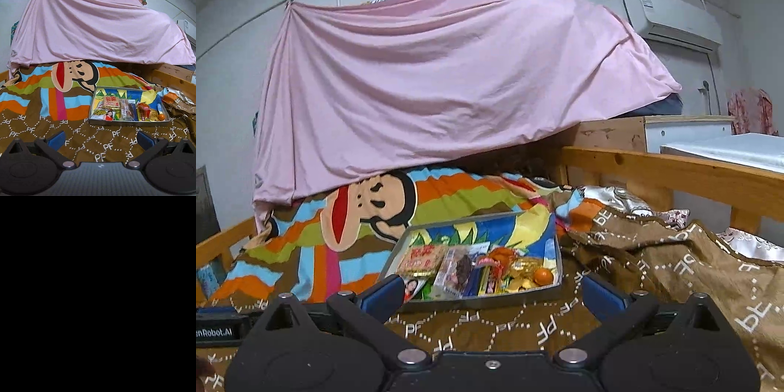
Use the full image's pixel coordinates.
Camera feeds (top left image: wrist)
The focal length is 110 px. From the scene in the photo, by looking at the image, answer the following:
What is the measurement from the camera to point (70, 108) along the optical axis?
0.505m

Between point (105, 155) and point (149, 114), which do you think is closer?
point (105, 155)

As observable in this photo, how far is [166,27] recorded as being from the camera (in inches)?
24.96

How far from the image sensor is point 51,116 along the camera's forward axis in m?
0.440

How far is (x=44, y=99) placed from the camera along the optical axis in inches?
19.64

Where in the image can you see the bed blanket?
(40, 135)

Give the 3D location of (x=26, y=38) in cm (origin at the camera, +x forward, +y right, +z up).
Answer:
(66.4, -56.8, 48.1)

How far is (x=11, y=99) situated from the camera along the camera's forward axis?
1.310 ft

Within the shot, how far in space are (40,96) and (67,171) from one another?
1.694 feet

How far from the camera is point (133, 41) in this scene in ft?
2.257

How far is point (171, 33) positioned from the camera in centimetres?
65.2

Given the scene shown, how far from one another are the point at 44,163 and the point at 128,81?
67.9 cm

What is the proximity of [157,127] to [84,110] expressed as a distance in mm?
333

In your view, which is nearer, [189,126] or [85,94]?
[189,126]

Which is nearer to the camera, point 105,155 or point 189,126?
point 105,155

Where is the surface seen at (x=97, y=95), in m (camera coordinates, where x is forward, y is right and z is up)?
(0.622, -0.004, 0.016)

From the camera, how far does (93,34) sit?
2.370 feet

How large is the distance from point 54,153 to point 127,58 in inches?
31.12
